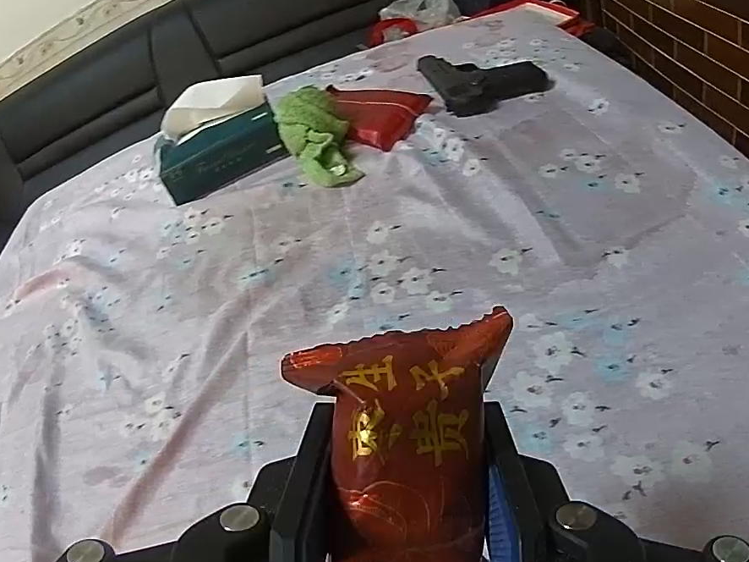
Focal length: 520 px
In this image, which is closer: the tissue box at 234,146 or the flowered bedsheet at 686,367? The flowered bedsheet is closest.
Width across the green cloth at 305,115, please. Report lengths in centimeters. About 6.2 cm across.
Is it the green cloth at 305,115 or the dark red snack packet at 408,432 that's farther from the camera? The green cloth is farther.
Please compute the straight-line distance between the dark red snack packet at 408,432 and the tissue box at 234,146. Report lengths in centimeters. About 49.4 cm apart.
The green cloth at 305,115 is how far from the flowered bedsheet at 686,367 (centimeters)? Roughly 40.3 cm.
